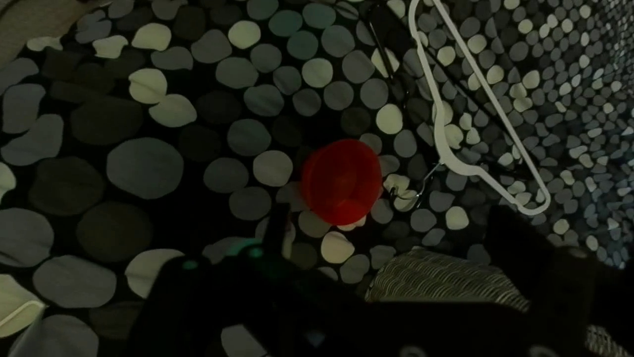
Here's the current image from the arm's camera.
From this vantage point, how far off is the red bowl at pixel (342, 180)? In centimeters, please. 54.0
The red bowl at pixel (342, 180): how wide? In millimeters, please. 122
